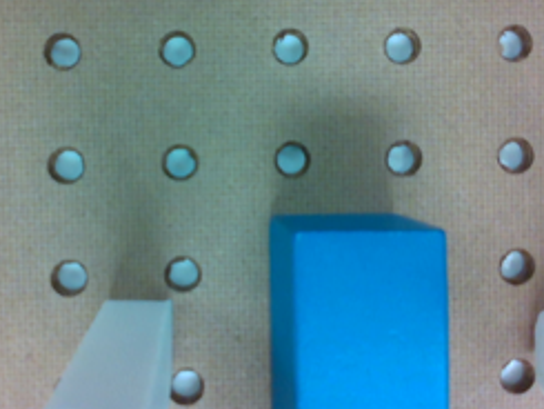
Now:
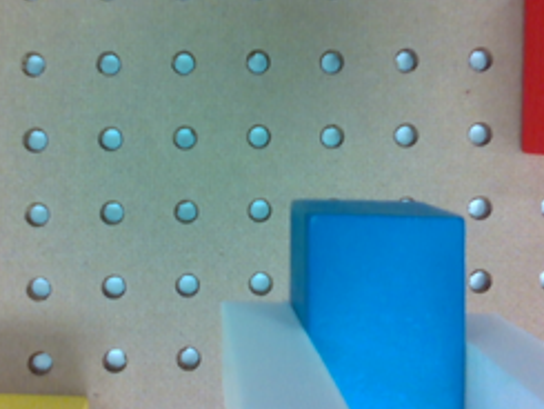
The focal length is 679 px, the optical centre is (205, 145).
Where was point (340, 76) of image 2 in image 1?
[416, 67]
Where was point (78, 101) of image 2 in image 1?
[17, 108]
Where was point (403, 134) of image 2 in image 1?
[509, 154]
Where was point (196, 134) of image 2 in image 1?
[197, 157]
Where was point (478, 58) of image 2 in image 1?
out of view
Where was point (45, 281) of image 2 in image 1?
out of view
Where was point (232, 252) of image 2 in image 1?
[253, 335]
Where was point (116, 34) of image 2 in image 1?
[73, 6]
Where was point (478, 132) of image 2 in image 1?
out of view
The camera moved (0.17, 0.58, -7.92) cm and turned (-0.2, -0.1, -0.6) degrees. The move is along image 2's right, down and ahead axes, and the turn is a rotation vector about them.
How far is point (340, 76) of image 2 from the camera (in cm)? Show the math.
Match in image 1: (416, 67)
Lens distortion: small
Corrected for the turn = (416, 67) rotated by (0.2, 0.1, 0.6) degrees = (418, 67)
Shift in x = 418 − 340 = 78 px
Pixels from centre = 418 − 205 = 213 px
Depth = (focal length × move right − pixels from centre × move ahead) / shift = (679 × 0.17 − 213 × (-7.92)) / 78 = (115.43 − (-1686.96)) / 78 = 1802.39 / 78 = 23.1 cm
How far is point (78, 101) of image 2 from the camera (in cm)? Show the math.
Match in image 1: (17, 108)
Lens distortion: small
Corrected for the turn = (17, 108) rotated by (0.2, 0.1, 0.6) degrees = (19, 104)
Shift in x = 19 − 78 = -59 px
Pixels from centre = 19 − 205 = -186 px
Depth = (focal length × move right − pixels from centre × move ahead) / shift = (679 × 0.17 − (-186) × (-7.92)) / (-59) = (115.43 − 1473.12) / (-59) = -1357.69 / (-59) = 23.0 cm
